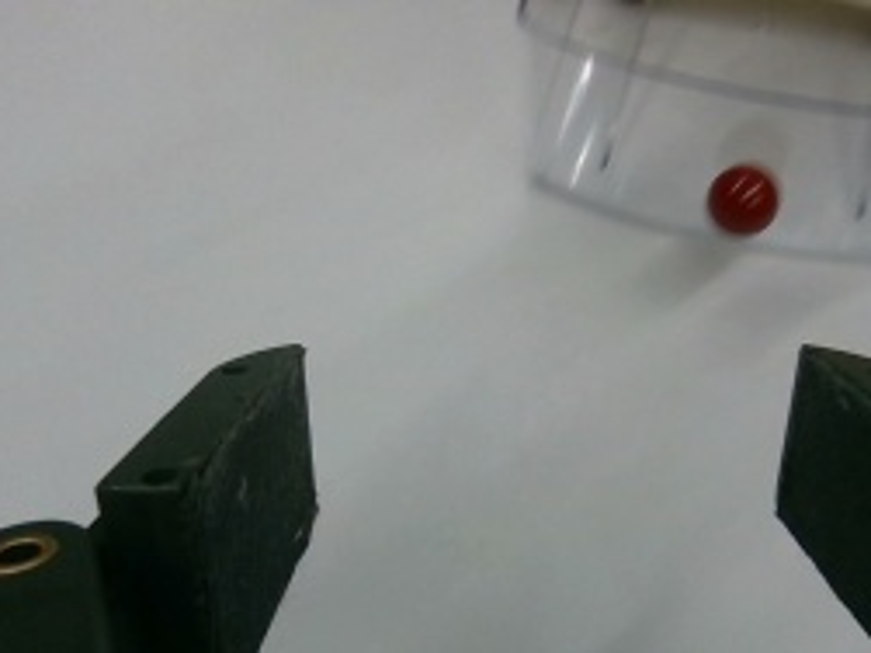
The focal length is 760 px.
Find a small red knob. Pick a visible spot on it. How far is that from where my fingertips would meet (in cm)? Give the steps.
Where the fingertips would meet: at (529, 384), depth ≈ 10.8 cm
Small red knob: at (744, 196), depth ≈ 17.9 cm
Ahead = object depth − fingertip depth = 17.9 − 10.8 = 7.1 cm
Right of the fingertips ≈ 5.4 cm
Down from the fingertips ≈ -4.8 cm
Total distance = √(ahead² + right² + down²) = √(7.1² + 5.4² + (-4.8)²) = 10.1 cm
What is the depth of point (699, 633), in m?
0.161
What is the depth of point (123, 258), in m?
0.217
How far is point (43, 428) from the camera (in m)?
0.189
